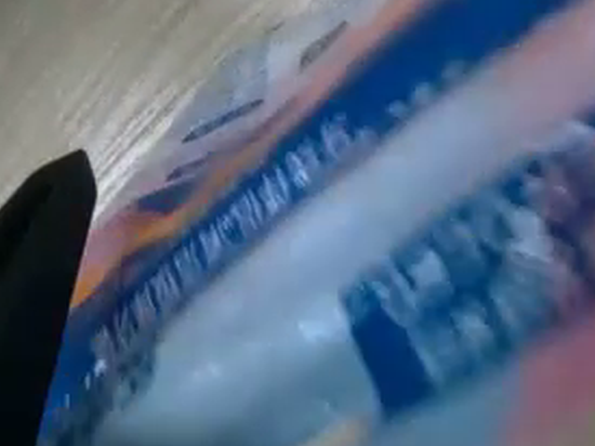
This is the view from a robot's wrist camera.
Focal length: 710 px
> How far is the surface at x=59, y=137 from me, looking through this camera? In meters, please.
Close to 0.242 meters.
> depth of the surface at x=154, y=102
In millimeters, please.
I'd say 232 millimeters.
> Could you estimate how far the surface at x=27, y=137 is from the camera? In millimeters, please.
Roughly 245 millimeters from the viewpoint.
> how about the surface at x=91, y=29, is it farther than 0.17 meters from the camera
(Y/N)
Y
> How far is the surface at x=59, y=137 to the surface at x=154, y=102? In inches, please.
I'd say 1.5 inches.
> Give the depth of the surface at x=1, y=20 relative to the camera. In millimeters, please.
Approximately 237 millimeters.
